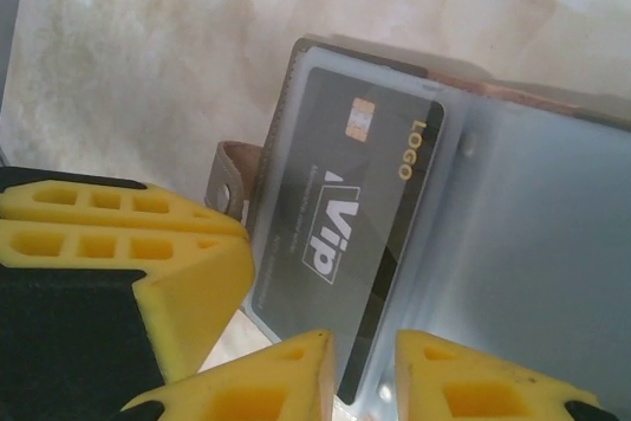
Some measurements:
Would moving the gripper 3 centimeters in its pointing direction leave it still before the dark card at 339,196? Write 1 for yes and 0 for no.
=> 1
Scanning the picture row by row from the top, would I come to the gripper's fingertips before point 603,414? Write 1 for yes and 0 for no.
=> 1
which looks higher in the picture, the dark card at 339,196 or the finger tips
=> the dark card at 339,196
